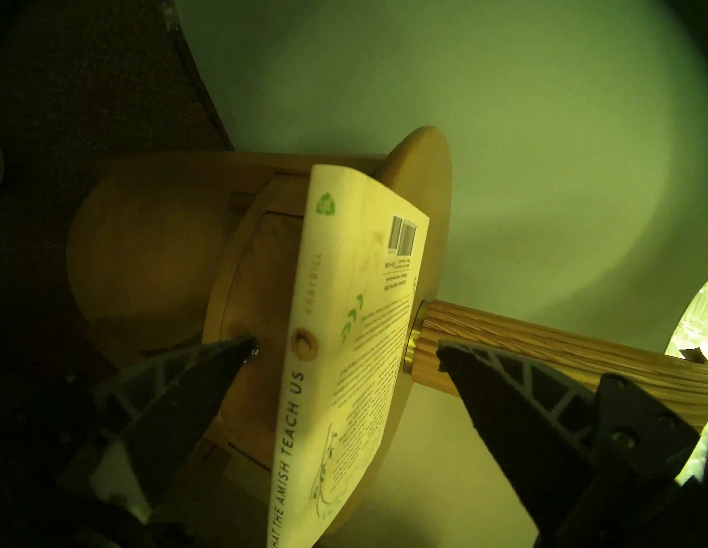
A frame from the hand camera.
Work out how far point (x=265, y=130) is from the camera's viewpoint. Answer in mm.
675 mm.
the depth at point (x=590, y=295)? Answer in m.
0.63 m.
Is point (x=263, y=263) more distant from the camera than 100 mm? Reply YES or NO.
YES.
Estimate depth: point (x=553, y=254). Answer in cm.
60 cm.
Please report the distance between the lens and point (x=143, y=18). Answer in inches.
17 in.
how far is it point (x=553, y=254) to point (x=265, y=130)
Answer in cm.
74 cm.
